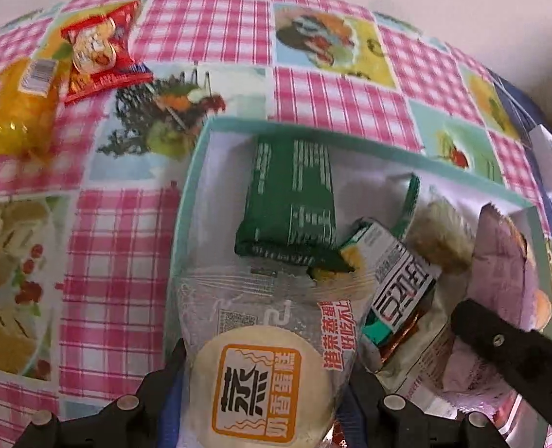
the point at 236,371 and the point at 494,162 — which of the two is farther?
the point at 494,162

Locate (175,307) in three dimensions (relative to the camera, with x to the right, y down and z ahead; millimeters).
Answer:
(-45, 37, 124)

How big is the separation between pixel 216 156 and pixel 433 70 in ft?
0.947

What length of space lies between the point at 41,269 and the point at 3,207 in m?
0.065

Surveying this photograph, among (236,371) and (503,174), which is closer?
(236,371)

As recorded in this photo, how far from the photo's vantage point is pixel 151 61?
0.680 feet

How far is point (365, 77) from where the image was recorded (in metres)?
0.245

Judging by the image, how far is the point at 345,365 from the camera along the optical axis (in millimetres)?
87

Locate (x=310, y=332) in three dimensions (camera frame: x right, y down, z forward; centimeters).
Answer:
(1.1, 3.4, 9.1)

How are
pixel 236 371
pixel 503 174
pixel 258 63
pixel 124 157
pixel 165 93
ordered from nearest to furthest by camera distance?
pixel 236 371, pixel 124 157, pixel 165 93, pixel 258 63, pixel 503 174

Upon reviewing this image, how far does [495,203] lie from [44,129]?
1.169 feet

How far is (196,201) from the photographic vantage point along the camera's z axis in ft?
0.504

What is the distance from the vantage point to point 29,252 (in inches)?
5.38

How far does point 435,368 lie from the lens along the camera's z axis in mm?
121

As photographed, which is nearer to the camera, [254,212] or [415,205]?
[254,212]

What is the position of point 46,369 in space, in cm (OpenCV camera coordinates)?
(-12.7, 7.5, 11.5)

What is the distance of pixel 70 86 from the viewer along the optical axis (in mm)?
175

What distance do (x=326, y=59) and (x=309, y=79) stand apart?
1.57 inches

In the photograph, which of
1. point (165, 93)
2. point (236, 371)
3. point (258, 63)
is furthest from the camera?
point (258, 63)

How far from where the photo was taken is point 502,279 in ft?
0.374

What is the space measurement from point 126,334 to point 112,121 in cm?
14.4

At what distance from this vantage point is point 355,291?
0.426ft

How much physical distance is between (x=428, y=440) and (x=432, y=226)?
0.428ft
